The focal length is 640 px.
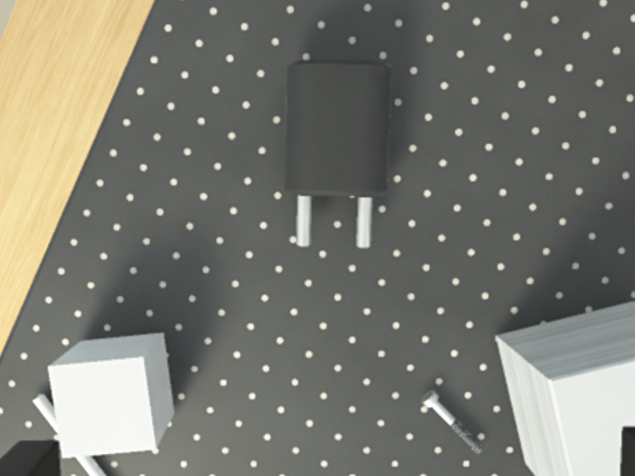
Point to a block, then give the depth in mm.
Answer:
(111, 395), 186 mm

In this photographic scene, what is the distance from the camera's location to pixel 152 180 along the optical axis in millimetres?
208

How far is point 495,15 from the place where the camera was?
20.6 centimetres

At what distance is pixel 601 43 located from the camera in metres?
0.208

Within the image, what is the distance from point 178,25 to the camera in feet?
0.667

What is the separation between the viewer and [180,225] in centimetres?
21.0

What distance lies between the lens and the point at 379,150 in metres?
0.192

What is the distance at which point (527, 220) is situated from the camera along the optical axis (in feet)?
0.700

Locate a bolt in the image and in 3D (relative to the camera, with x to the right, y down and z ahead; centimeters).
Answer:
(451, 421), at (4.5, 6.2, 21.5)
